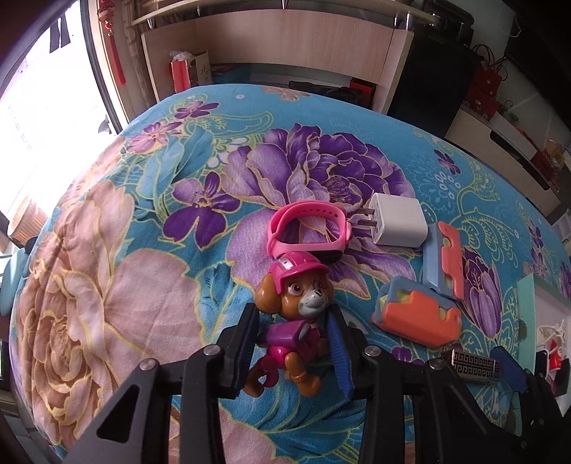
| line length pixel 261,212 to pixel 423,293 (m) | 0.14 |
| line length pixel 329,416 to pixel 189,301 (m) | 0.12 |
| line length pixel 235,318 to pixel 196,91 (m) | 0.39 |
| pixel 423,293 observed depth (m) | 0.13 |
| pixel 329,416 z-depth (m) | 0.11 |
